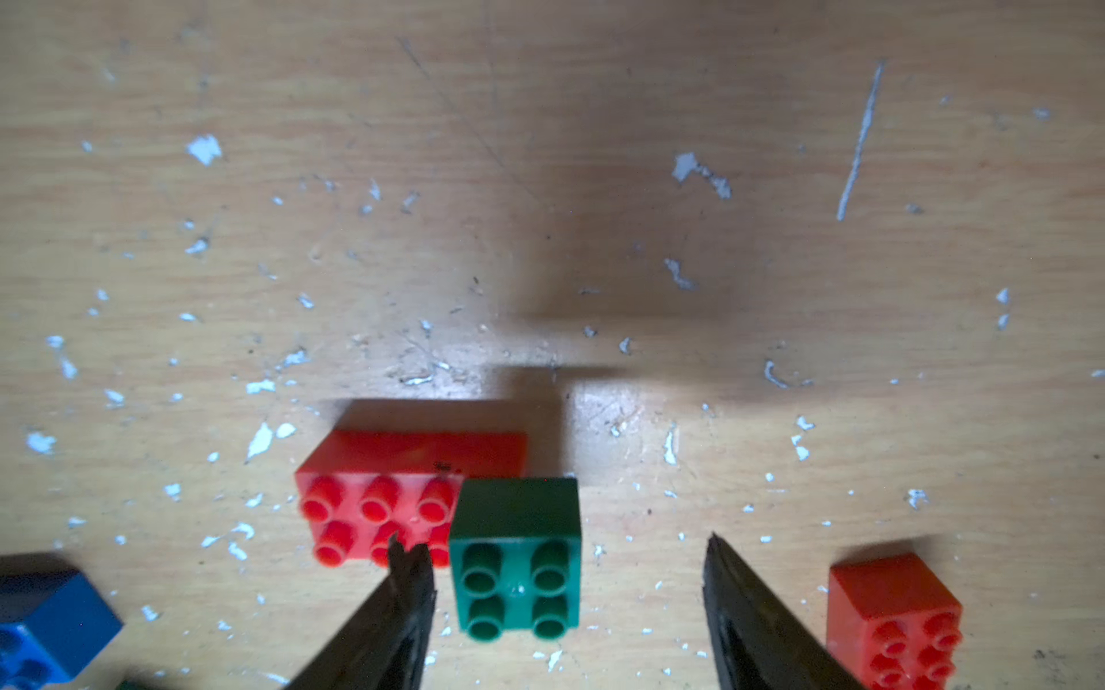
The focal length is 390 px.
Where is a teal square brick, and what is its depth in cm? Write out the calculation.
Position in the image: (515, 542)
Edge pixels: (450, 561), (581, 558)
Span in pixels = √((581 − 450)² + (561 − 558)²) = 131 px
Actual span ≈ 2.7 cm
Distance = focal length × actual span / span in pixels = 390 × 2.7 / 131 = 8.0 cm
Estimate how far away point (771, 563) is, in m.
0.144
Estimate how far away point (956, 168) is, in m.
0.095
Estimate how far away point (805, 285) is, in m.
0.105
